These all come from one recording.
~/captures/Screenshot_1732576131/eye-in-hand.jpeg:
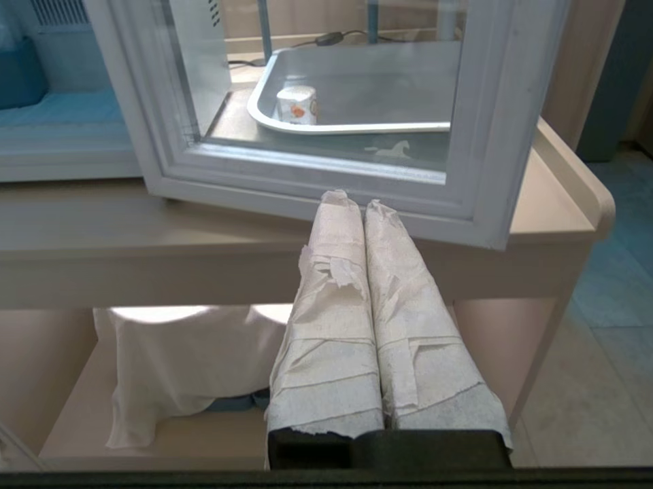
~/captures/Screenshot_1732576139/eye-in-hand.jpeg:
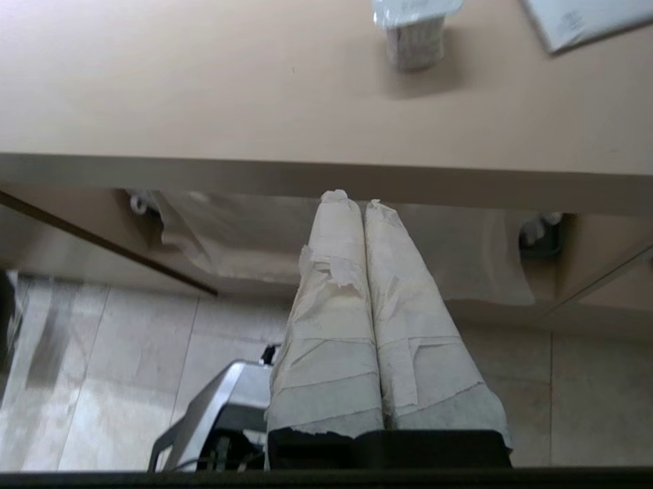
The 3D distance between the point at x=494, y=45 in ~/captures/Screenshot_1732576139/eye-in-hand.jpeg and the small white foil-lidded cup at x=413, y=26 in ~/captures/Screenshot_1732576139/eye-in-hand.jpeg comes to 84 millimetres.
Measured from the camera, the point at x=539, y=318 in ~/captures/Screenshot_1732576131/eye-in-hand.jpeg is 566 millimetres away.
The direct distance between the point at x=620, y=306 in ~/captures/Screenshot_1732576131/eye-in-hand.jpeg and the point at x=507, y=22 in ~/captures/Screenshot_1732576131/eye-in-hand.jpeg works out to 1539 millimetres.
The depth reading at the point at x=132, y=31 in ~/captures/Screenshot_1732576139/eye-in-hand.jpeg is 483 millimetres.
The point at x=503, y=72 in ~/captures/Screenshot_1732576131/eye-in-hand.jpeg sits 302 millimetres from the camera.
